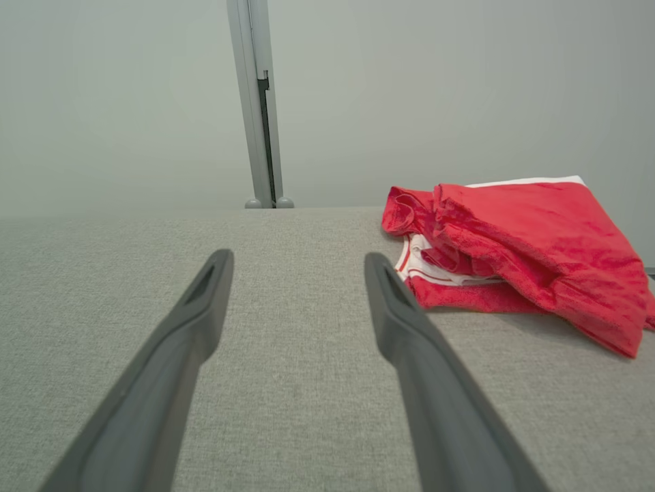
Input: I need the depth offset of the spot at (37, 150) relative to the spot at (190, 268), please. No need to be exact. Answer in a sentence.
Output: Compared with the spot at (190, 268), the spot at (37, 150) is farther from the lens by 36 cm.
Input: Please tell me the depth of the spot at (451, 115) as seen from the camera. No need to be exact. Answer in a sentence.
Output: Looking through the camera, the spot at (451, 115) is about 65 cm away.
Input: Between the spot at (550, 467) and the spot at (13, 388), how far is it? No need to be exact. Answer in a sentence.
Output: A string stretched from the spot at (13, 388) to the spot at (550, 467) would measure 33 cm.
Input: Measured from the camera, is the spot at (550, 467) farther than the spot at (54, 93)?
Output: no
